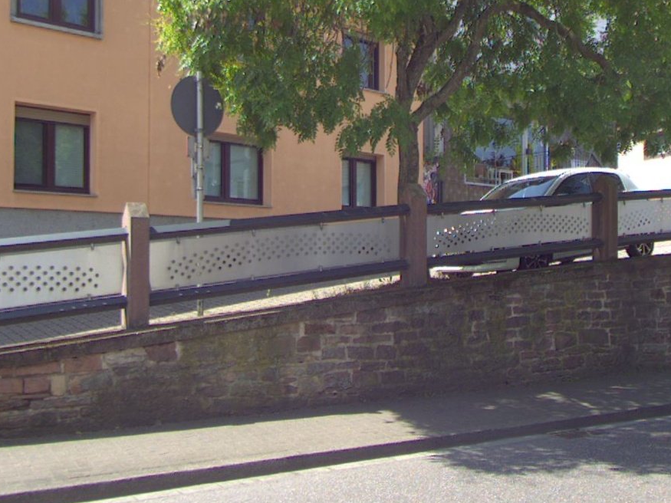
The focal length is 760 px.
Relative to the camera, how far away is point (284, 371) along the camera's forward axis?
7.20m

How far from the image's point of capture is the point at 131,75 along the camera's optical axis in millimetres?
12746

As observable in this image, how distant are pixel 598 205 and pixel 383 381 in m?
4.25

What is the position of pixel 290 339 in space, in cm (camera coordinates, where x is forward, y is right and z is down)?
(732, -44, 82)

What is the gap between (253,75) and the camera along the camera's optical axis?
7.28 metres

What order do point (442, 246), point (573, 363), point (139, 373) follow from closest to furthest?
point (139, 373) < point (573, 363) < point (442, 246)

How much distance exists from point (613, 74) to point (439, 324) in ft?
11.3

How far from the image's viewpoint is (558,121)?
8453mm

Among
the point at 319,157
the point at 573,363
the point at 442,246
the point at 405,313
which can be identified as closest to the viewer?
the point at 405,313

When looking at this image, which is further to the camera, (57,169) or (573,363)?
(57,169)

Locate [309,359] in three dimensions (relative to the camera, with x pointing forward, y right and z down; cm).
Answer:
(747, -26, 103)

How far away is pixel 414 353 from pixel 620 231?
4142 millimetres

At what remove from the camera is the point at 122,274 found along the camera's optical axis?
6.80 metres

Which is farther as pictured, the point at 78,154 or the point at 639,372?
the point at 78,154

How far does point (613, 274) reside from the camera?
9.80 m

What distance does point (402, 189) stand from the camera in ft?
27.9

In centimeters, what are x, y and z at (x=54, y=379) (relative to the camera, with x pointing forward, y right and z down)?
(618, -234, 102)

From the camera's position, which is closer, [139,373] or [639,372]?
[139,373]

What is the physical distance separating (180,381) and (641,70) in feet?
18.6

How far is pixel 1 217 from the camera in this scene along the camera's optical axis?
445 inches

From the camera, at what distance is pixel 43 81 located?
38.3ft

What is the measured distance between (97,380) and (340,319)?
2486 mm

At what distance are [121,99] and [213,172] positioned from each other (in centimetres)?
240
